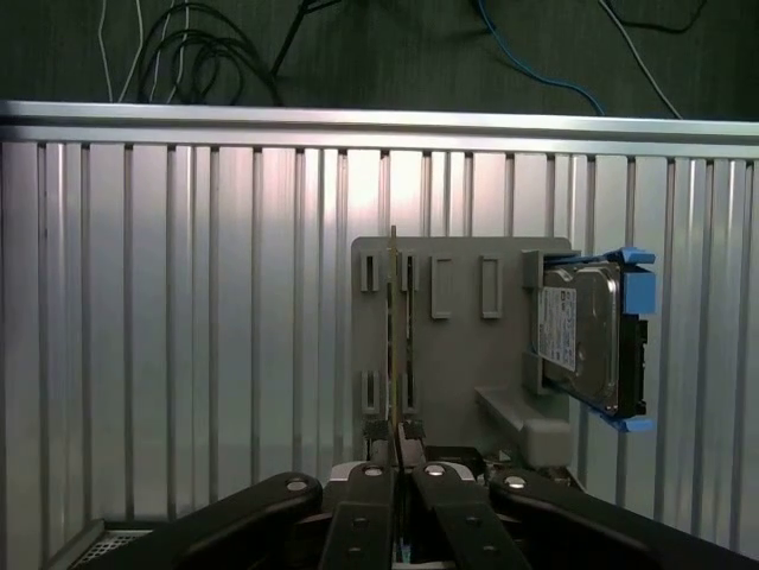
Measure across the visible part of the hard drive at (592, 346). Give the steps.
Real size ≈ 10.0 cm
Endpoints: (592, 263), (592, 405)
Apparent size = 405 − 263 = 142 px
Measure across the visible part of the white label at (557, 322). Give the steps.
Real size ≈ 6.2 cm
Endpoints: (556, 363), (558, 287)
Apparent size = √((558 − 556)² + (363 − 287)²) = 76 px
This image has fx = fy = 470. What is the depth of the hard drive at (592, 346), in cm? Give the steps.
Depth = focal length × real size / apparent size = 470 × 10.0 / 142 = 33.1 cm
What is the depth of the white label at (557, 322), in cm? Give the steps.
Depth = focal length × real size / apparent size = 470 × 6.2 / 76 = 38.3 cm
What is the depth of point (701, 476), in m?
0.465
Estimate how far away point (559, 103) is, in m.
1.302
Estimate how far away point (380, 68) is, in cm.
126.9
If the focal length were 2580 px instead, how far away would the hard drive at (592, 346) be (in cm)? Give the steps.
Depth = focal length × real size / apparent size = 2580 × 10.0 / 142 = 181.7 cm
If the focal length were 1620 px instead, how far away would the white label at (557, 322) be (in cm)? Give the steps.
Depth = focal length × real size / apparent size = 1620 × 6.2 / 76 = 132.2 cm
